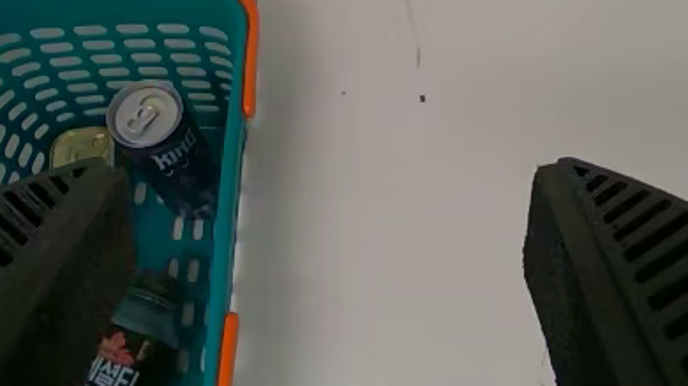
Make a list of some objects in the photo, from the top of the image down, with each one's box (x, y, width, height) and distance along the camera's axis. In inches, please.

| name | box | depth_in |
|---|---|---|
| dark blue soda can | [106, 81, 113, 138] | 19.2 |
| gold can | [49, 127, 67, 42] | 23.4 |

